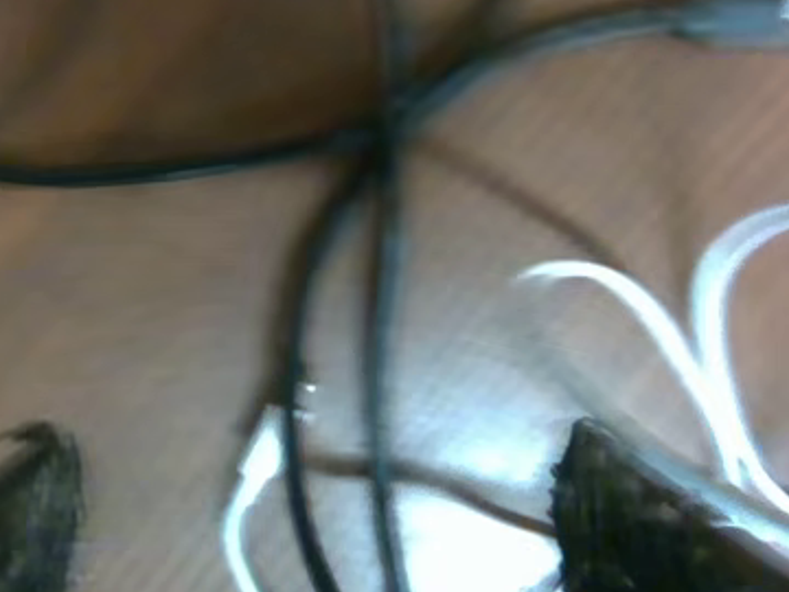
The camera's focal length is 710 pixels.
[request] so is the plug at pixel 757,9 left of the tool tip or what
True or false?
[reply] false
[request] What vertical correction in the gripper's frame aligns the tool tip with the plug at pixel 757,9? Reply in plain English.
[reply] The up/down move of the end effector in its own frame that lines it up with the plug at pixel 757,9 is 54 millimetres up.
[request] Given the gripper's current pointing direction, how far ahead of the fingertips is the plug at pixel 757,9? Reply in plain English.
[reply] Along the tool axis, the plug at pixel 757,9 sits beyond the tool tip by 78 millimetres.
